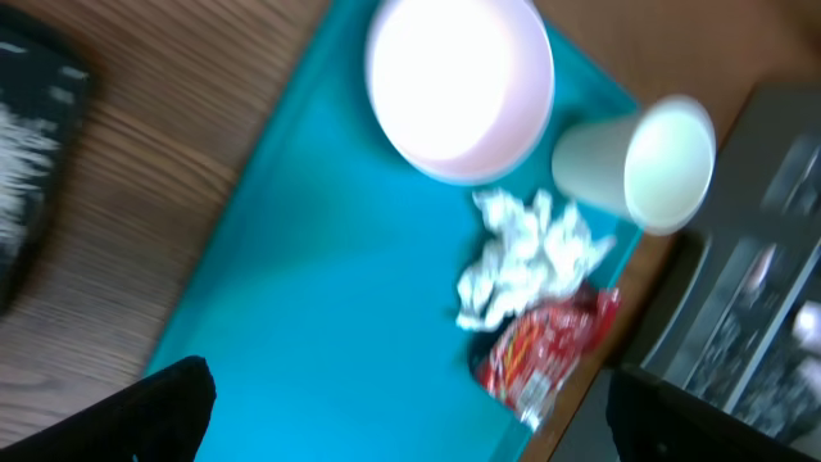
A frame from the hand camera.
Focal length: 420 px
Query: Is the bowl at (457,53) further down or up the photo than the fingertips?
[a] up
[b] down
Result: a
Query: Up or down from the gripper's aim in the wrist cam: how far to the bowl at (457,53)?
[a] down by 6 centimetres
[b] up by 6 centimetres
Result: b
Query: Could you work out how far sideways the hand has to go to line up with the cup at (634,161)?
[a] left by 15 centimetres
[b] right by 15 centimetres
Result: b
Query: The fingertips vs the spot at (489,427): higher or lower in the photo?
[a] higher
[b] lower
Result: a
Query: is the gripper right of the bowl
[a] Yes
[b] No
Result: b
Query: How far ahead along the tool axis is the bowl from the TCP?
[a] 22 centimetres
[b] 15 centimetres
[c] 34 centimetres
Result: a
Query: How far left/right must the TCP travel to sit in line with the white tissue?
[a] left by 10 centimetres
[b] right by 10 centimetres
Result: b
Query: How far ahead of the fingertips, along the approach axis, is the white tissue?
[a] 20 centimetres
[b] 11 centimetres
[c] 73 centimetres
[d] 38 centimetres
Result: a
